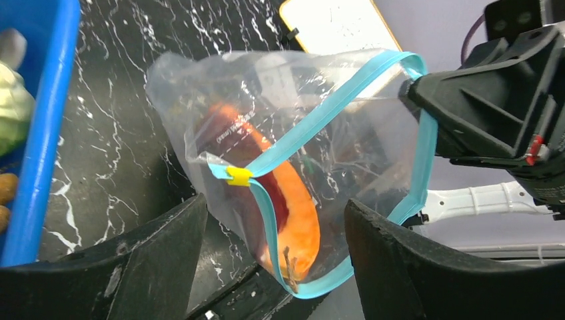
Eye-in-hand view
[INFO] lateral correction for the yellow slider @ 238,175: left
[INFO] the yellow slider @ 238,175 ahead of fingertips along the gripper's pointing direction (centimeters): 1.7
